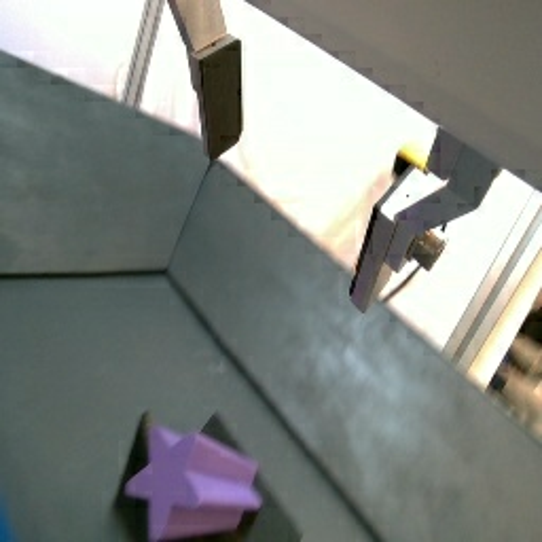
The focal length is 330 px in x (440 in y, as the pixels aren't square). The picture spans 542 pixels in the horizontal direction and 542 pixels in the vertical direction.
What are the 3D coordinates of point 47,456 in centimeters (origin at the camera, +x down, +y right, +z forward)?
(11.2, -17.7, 26.8)

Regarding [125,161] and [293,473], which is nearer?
[293,473]

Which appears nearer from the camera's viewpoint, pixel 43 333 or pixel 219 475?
pixel 219 475

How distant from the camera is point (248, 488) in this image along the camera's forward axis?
29.0 centimetres

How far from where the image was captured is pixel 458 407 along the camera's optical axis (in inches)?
16.58

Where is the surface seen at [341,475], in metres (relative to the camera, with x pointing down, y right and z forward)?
(0.184, 0.094, 0.400)

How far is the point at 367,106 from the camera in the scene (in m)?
0.604

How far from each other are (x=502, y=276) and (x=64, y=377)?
0.571m

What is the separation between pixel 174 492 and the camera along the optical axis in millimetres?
172

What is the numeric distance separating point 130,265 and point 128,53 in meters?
0.634

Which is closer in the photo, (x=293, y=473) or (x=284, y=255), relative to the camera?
(x=293, y=473)

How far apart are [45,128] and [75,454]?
31.8 centimetres

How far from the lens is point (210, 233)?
58.7 cm

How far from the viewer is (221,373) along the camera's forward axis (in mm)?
455

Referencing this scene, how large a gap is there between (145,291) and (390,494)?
0.392 metres

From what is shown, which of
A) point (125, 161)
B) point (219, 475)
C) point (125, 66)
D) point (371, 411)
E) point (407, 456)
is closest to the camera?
point (219, 475)

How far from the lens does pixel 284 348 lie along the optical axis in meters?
0.479

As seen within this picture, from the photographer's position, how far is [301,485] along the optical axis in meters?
0.379

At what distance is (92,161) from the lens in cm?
47.0

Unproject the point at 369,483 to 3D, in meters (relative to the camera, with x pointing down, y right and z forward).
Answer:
(0.189, 0.125, 0.394)

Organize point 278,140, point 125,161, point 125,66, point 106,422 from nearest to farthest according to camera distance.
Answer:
point 106,422, point 125,161, point 278,140, point 125,66

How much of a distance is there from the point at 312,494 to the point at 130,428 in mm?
209

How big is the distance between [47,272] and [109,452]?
214mm
